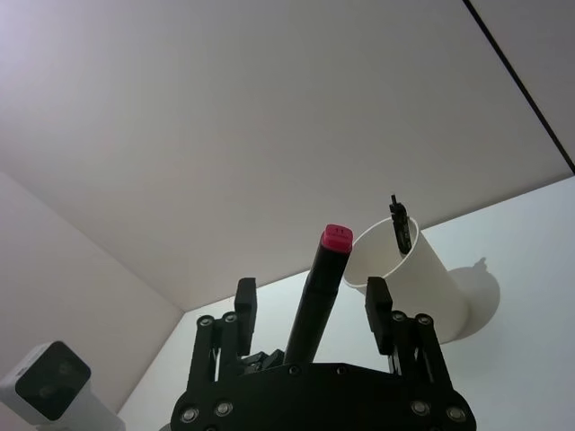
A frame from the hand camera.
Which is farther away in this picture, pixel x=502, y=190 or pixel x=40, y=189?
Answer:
pixel x=40, y=189
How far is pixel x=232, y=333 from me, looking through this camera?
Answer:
14.5 cm
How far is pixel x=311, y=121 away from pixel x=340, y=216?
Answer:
16.6 cm
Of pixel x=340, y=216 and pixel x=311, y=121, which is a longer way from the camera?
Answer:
pixel x=340, y=216
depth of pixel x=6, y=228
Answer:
82.1 cm
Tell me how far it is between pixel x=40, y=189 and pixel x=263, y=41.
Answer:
73.4 cm
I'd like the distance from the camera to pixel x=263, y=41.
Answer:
40.9 cm
